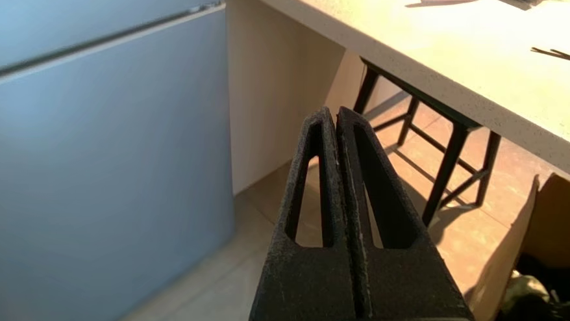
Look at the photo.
camera range to the surface at (185, 166) = 99.0 centimetres.
camera range to the surface at (298, 52) = 118.1 centimetres.
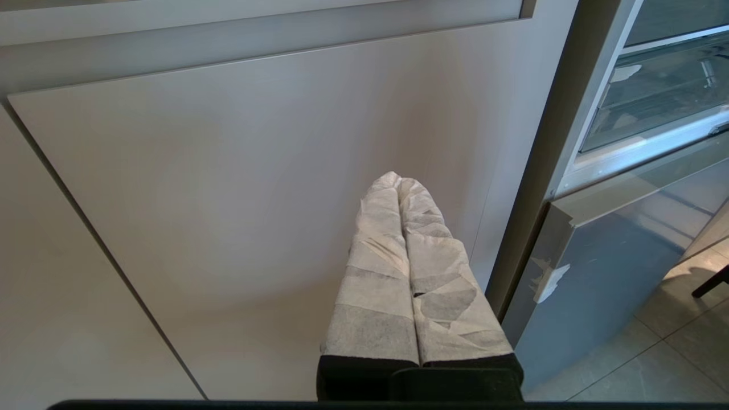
camera range to the beige cabinet door @ (245, 188) = 36.3 centimetres.
camera range to the surface at (426, 66) = 37.6 centimetres.
